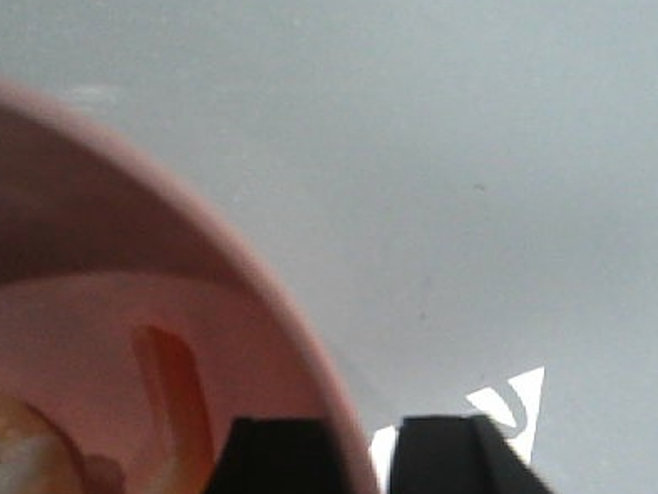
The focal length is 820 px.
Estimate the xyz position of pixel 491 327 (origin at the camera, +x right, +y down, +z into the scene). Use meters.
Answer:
(0.032, 0.016, 0.161)

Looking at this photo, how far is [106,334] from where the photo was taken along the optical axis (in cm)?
15.7

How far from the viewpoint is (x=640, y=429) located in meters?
0.165

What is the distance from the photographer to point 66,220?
0.152 metres

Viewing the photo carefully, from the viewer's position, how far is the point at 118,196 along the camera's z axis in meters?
0.153

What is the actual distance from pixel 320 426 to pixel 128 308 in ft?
0.215

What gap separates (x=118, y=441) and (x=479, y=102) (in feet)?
0.308

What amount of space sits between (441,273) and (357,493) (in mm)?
74

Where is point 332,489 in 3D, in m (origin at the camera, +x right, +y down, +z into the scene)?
(0.000, 0.027, 0.091)

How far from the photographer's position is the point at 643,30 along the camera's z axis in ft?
0.506

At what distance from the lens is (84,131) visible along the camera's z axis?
0.152 metres

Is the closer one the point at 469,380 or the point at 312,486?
the point at 312,486

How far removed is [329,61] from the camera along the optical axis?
0.153m

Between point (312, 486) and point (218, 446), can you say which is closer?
point (312, 486)

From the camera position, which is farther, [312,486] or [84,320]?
[84,320]

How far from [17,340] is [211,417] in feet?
0.131

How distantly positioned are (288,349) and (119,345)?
32 mm

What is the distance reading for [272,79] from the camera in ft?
0.504

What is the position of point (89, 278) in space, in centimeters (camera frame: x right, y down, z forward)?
(-4.5, 0.6, 15.7)

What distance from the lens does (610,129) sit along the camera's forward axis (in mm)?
156

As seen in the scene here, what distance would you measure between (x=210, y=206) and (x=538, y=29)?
7.0 centimetres
